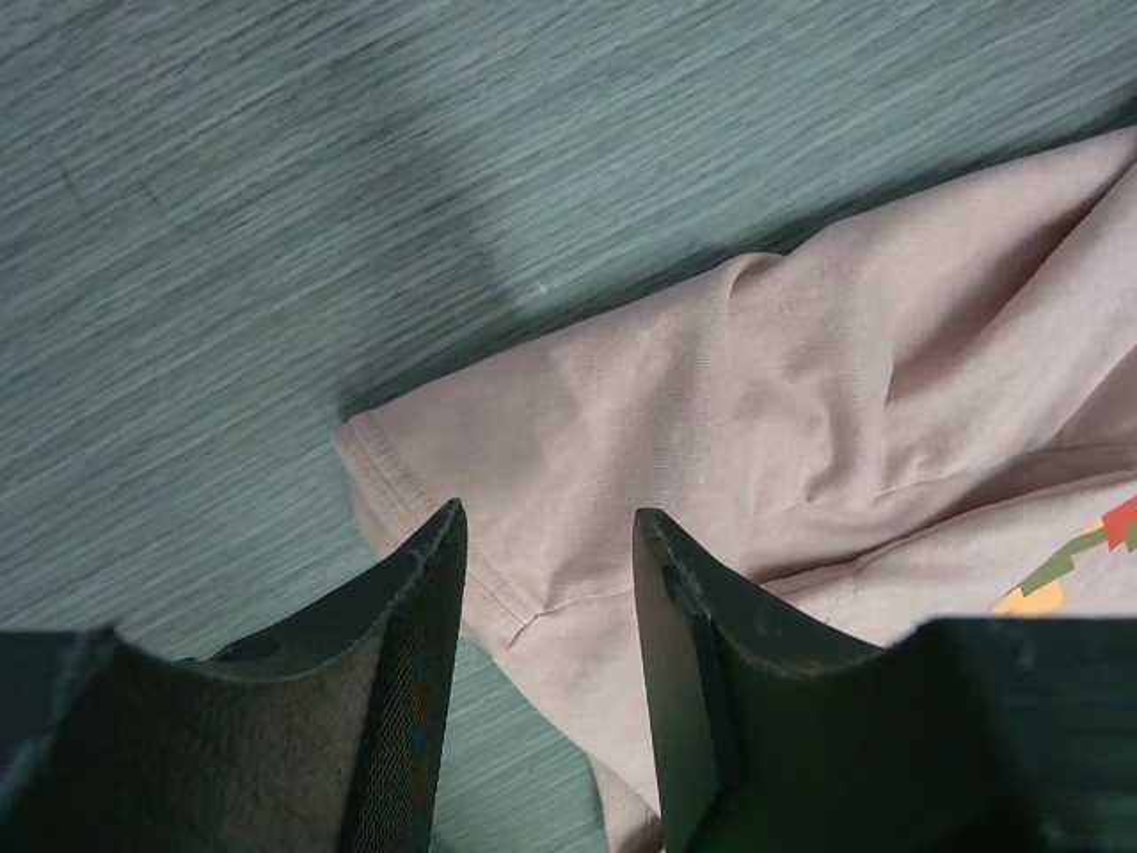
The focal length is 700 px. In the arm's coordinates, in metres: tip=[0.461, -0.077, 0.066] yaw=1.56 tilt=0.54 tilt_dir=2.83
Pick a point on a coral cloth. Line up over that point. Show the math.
Coral cloth: pixel (882, 416)
Where the gripper would land: (534, 462)
Gap right in the image ≈ 0.095 m
Gap up in the image ≈ 0.007 m
Image right, in the arm's axes = (cos(yaw), sin(yaw)) = (cos(1.56), sin(1.56)) = (0.011, 1.000)
Image up, in the arm's axes = (-sin(yaw), cos(yaw)) = (-1.000, 0.011)
Move = gap right × image right + gap up × image up = 0.095 × (0.011, 1.000) + 0.007 × (-1.000, 0.011) = (-0.006, 0.095) m
New position = tip + move = (0.461, -0.077) + (-0.006, 0.095) = (0.455, 0.018) m
Distance to move = √((-0.006)² + 0.095²) = 0.095 m
Lined up before the move (within 0.02 m)? 0.095 ≥ 0.02, so no
